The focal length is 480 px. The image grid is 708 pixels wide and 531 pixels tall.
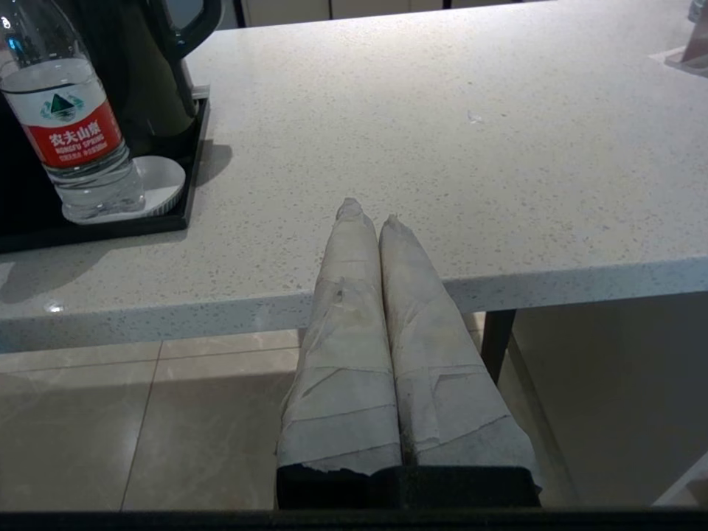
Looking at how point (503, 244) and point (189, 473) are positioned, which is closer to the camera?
point (503, 244)

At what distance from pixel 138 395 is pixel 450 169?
3.607 ft

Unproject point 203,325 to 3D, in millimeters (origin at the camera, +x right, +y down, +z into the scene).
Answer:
(-109, 43, 341)

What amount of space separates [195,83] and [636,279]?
1.705ft

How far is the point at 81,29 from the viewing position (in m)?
0.37

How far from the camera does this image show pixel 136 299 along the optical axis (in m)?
0.33

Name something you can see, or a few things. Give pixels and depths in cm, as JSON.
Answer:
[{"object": "tray", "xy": [83, 233], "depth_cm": 36.6}]

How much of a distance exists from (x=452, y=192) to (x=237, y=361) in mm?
1008

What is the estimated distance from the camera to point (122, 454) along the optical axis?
1119mm

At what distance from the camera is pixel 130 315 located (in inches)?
12.91

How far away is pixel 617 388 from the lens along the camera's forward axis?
33.01 inches

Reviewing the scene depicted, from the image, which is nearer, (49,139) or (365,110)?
(49,139)

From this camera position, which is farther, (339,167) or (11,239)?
(339,167)

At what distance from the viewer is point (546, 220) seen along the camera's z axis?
0.39 metres

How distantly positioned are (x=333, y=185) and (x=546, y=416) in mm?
937

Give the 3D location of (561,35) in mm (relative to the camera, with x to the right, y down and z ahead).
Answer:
(275, -305, 643)

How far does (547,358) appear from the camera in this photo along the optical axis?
107.7 centimetres

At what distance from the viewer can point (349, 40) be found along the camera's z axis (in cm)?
65.4
